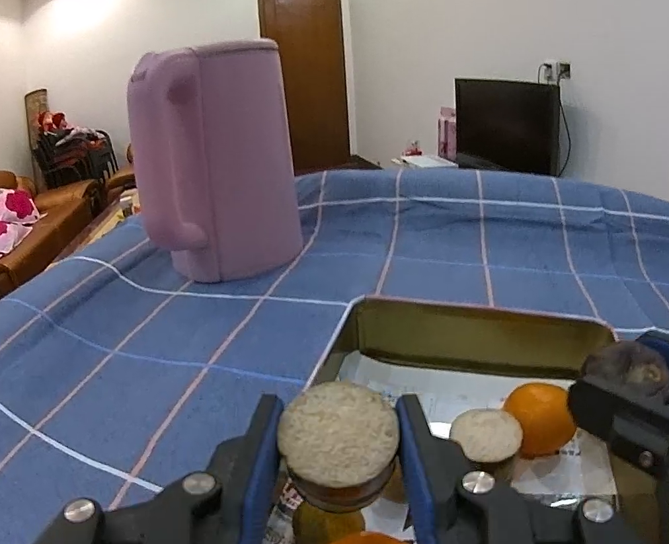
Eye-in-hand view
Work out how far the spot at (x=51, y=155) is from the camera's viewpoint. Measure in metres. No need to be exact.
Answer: 3.06 metres
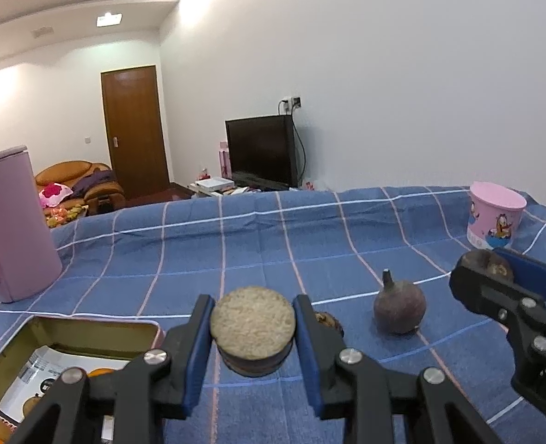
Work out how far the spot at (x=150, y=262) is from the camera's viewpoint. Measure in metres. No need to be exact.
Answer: 0.37 metres
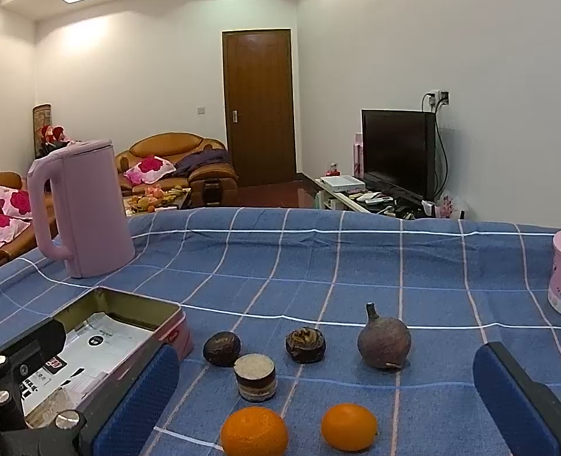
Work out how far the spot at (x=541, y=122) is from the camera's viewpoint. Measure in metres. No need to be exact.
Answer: 0.99 metres
